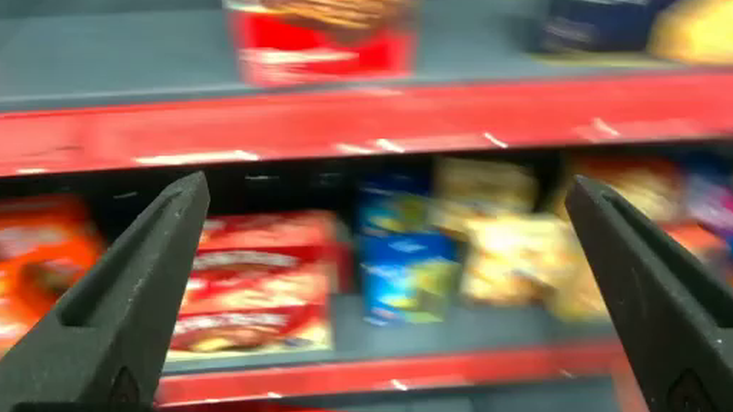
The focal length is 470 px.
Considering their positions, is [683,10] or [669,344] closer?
[669,344]

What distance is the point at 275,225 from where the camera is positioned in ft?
1.656

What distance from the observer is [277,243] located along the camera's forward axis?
1.622 feet

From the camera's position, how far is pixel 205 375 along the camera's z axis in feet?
1.779

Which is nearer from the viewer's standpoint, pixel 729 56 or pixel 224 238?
pixel 729 56

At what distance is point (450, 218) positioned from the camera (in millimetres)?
541

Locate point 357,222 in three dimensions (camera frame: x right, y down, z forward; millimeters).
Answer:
(-11, 21, 594)

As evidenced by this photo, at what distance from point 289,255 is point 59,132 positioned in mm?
268

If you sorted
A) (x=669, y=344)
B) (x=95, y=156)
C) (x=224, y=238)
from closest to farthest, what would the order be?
(x=669, y=344)
(x=95, y=156)
(x=224, y=238)

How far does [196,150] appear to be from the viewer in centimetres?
29.0

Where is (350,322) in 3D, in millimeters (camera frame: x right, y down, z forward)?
(-20, 147, 585)

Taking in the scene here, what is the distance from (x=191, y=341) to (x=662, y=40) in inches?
20.80

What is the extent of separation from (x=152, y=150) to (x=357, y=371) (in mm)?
374

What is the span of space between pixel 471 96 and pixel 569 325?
1.331 feet

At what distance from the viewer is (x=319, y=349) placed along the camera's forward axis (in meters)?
0.564

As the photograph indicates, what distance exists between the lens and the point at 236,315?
20.45 inches

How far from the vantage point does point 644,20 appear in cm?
29.2
